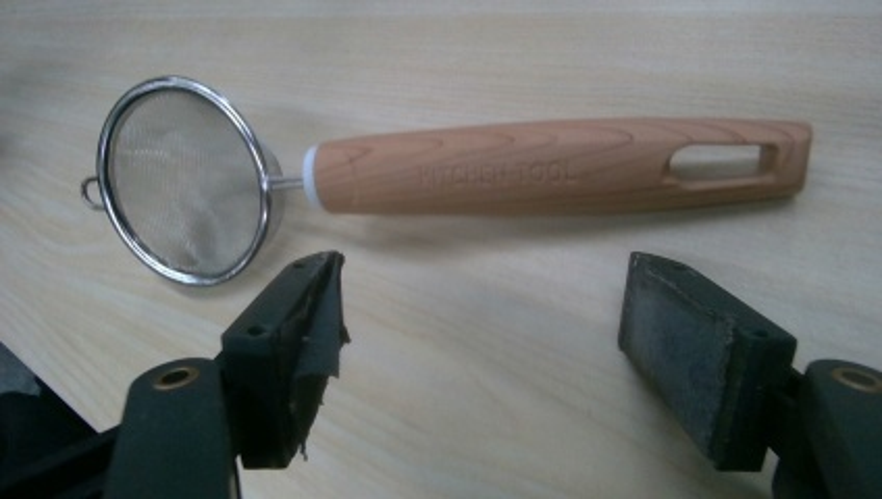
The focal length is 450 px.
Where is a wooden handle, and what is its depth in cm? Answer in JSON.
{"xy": [552, 167], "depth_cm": 11.2}
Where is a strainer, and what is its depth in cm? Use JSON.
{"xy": [188, 179], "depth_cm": 18.5}
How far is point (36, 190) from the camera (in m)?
0.25
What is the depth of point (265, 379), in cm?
6.4
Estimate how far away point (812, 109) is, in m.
0.11
